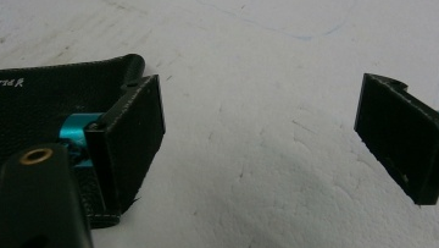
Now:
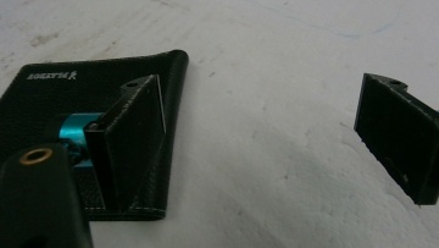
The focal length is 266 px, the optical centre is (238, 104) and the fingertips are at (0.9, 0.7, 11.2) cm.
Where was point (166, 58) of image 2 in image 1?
[121, 62]
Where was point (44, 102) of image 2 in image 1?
out of view
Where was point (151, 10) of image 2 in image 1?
[107, 14]
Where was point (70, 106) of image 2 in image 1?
[16, 115]
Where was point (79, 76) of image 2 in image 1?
[27, 83]
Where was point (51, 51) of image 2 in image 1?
out of view
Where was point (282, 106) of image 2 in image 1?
[237, 107]
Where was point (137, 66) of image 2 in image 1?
[90, 71]
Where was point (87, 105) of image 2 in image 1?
[35, 113]
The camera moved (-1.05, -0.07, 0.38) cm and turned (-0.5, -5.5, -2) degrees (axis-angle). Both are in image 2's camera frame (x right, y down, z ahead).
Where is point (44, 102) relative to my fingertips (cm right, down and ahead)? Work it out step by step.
Match in image 1: out of view, so can't triangulate
Estimated depth ≈ 15.3 cm
Right of the camera ≈ -11.3 cm
Down from the camera ≈ -0.2 cm
Offset = (right, down, depth) - fingertips = (-11.3, -0.2, 15.3) - (0.9, 0.7, 11.2) = (-12.2, -0.9, 4.1) cm
Would the fingertips close on that exact spot? no
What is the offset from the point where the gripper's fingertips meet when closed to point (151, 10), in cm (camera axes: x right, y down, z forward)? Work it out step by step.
Match in image 1: (107, 14)
Lens distortion: small
With the camera's turn undone = (107, 14) rotated by (0.5, 5.5, 2) degrees = (140, 11)
Disparity in x = 140 - 151 = -11 px
Pixels from centre = 140 - 238 = -98 px
Depth = (focal length * move right - pixels from centre * move ahead) / disparity = (266 * (-1.05) - (-98) * 0.38) / (-11) = (-279.3 - (-37.24)) / (-11) = -242.06 / (-11) = 22.0 cm
Right of the camera = (x - centre x) * depth / focal length = (151 - 238) * 22.0 / 266 = -7.2 cm
Down from the camera = (y - centre y) * depth / focal length = (10 - 104) * 22.0 / 266 = -7.8 cm
Offset = (right, down, depth) - fingertips = (-7.2, -7.8, 22.0) - (0.9, 0.7, 11.2) = (-8.1, -8.5, 10.8) cm
Would the fingertips close on that exact spot? no
